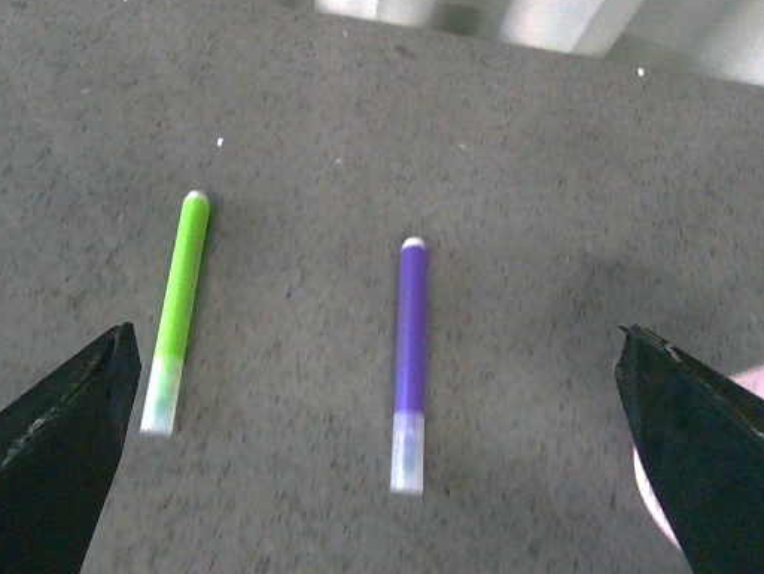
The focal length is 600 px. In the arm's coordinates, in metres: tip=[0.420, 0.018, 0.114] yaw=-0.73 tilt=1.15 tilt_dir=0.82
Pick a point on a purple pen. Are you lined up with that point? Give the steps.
Purple pen: at (410, 358)
Where the gripper would land if lowered vertically: (313, 539)
Error right in the image ~ 0.048 m
Error up in the image ~ 0.082 m
Image right, in the arm's axes = (cos(yaw), sin(yaw)) = (cos(-0.73), sin(-0.73)) = (0.745, -0.667)
Image up, in the arm's axes = (-sin(yaw), cos(yaw)) = (0.667, 0.745)
Move = error right * image right + error up * image up = 0.048 * (0.745, -0.667) + 0.082 * (0.667, 0.745) = (0.090, 0.029) m
Target = tip + move = (0.420, 0.018) + (0.090, 0.029) = (0.510, 0.047) m
Length of the move = sqrt(0.090**2 + 0.029**2) = 0.095 m
Lined up (within 0.02 m)? 0.095 >= 0.02, so no
